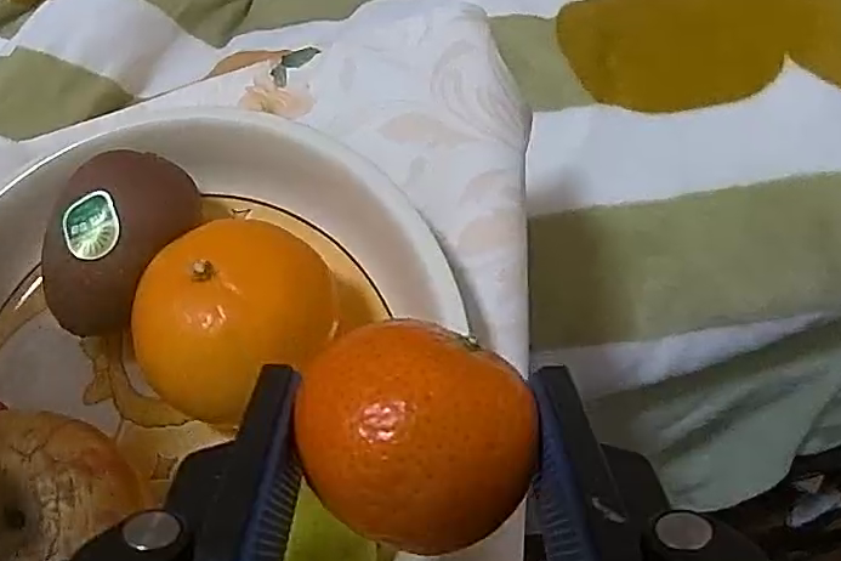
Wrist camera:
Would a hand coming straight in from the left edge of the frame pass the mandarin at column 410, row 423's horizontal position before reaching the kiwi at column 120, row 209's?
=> no
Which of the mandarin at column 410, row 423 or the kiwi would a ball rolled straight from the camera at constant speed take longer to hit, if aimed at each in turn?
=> the kiwi
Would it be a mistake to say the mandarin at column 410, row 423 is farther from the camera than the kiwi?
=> yes
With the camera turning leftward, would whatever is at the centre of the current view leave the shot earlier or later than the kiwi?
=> earlier
